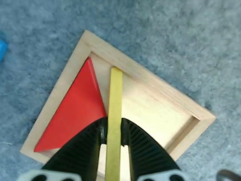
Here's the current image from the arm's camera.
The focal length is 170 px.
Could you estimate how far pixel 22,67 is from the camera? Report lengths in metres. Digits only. 0.132
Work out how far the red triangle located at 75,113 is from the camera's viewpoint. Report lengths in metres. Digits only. 0.137
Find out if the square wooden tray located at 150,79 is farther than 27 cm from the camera no
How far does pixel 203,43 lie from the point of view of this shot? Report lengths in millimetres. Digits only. 128
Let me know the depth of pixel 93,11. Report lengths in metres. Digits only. 0.119
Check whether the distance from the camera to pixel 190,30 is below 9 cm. no
